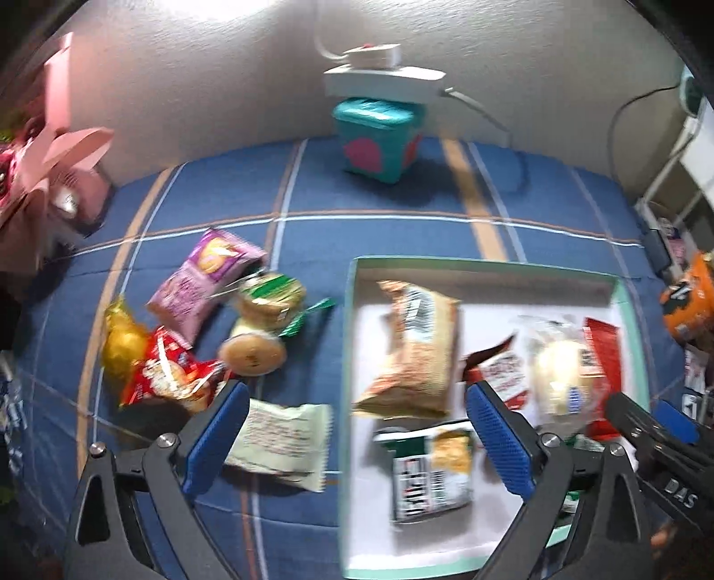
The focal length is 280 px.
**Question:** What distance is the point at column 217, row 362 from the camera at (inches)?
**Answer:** Roughly 7.3 in.

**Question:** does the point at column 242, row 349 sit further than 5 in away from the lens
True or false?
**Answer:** True.

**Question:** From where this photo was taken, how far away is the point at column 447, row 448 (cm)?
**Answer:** Roughly 14.6 cm.

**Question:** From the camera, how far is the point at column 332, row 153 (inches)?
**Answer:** Roughly 12.1 in.

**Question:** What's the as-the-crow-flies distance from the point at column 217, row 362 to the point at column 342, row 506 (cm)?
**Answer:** Roughly 13.6 cm.

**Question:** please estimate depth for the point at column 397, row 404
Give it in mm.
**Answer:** Roughly 156 mm.

